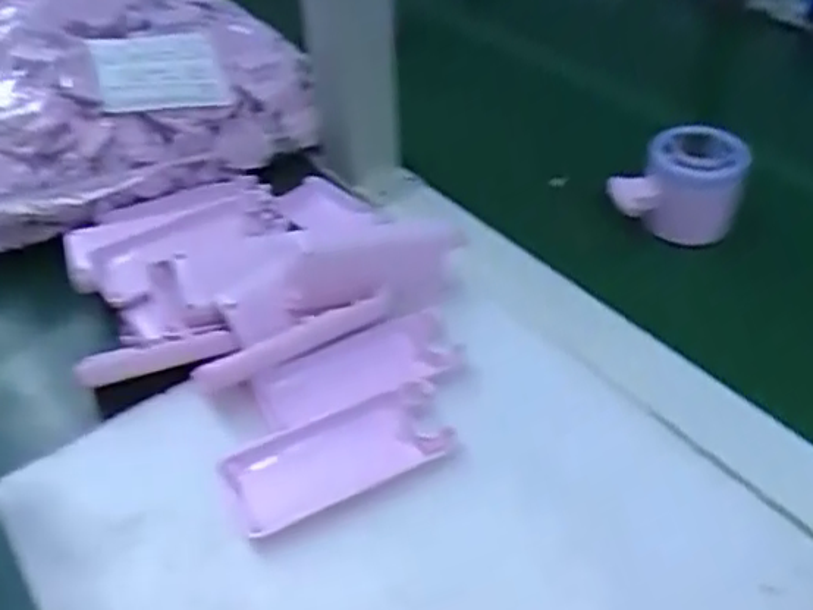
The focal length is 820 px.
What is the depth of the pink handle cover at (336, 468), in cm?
37.7
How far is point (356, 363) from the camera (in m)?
0.411
